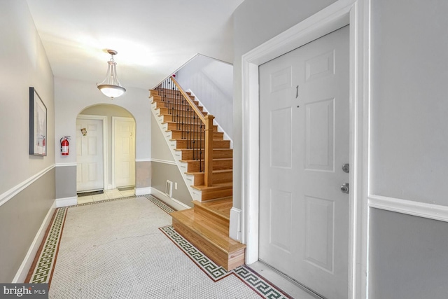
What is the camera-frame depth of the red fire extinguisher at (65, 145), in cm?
380.3
